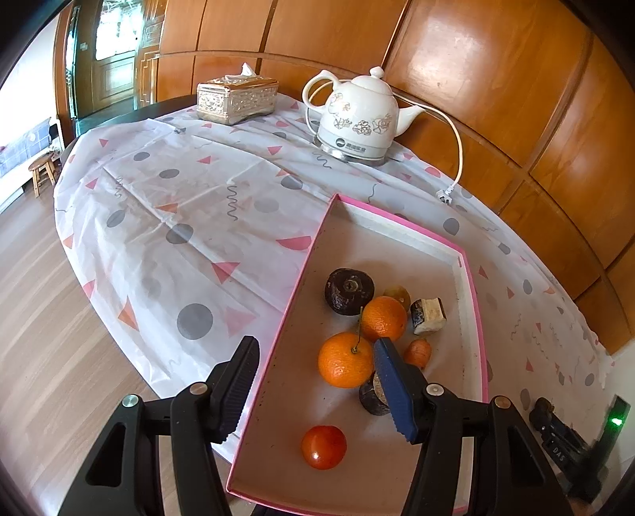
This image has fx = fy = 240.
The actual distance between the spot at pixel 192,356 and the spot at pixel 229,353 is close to 1.2 inches.
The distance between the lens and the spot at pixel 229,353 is 6.6 inches.
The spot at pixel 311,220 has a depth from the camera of 11.1 inches.
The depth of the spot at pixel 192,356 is 6.4 inches.
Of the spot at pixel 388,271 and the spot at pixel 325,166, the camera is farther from the spot at pixel 325,166.
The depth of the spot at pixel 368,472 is 5.2 inches.
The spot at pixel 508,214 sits 16.7 inches from the camera.
